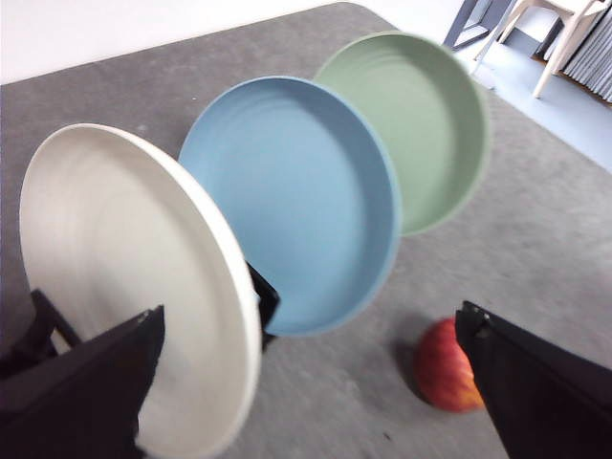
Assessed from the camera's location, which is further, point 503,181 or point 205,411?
point 503,181

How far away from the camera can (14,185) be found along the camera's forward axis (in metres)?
0.408

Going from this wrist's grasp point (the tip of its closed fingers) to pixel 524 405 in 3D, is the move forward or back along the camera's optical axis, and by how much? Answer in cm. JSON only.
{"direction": "back", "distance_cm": 3.2}

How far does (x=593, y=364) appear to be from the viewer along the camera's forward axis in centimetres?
9.3

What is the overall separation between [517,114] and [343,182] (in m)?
0.570

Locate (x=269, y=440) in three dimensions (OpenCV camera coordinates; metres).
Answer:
(-0.033, 0.159, 0.330)

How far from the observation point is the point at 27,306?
13.59 inches

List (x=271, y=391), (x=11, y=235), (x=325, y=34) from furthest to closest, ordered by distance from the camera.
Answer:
1. (x=325, y=34)
2. (x=11, y=235)
3. (x=271, y=391)

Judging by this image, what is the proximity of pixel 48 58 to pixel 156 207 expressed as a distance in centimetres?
36.4

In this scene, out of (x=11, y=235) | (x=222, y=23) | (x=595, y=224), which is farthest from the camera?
(x=222, y=23)

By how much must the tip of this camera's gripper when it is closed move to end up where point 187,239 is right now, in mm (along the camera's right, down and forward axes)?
(-73, -21, 121)

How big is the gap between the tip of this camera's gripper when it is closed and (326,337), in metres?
0.276

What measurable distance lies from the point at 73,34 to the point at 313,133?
0.352m

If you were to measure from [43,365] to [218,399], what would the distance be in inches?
6.48

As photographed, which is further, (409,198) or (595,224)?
(595,224)

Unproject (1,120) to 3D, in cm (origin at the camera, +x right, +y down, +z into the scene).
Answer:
(-32.4, -11.5, 45.2)

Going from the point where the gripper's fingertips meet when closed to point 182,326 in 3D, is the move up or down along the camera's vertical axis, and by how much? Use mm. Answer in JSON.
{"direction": "down", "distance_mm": 33}

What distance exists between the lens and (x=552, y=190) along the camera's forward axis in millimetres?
645

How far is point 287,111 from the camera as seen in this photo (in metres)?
0.346

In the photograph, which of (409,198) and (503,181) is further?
(503,181)

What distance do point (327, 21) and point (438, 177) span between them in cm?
49.7

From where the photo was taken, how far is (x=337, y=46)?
74.5 cm

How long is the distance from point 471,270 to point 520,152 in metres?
0.291

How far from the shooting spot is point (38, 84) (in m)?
0.498

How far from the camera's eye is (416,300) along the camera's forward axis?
0.451 m

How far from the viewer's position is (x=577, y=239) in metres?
0.587

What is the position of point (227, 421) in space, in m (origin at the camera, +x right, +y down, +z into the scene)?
(-0.045, 0.101, 0.231)
